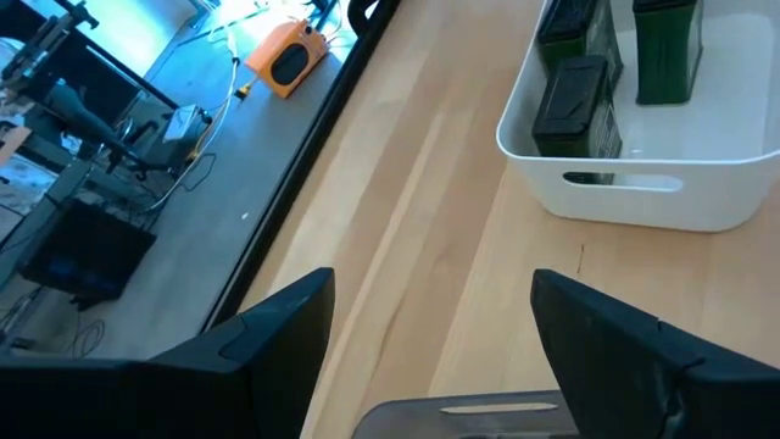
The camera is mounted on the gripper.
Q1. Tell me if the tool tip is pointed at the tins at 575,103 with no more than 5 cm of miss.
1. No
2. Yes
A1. 1. No

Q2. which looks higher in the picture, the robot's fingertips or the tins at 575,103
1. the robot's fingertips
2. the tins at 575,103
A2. 2. the tins at 575,103

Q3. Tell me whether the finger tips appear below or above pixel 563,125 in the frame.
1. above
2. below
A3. 2. below

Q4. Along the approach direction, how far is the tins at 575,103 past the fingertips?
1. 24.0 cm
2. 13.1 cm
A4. 2. 13.1 cm

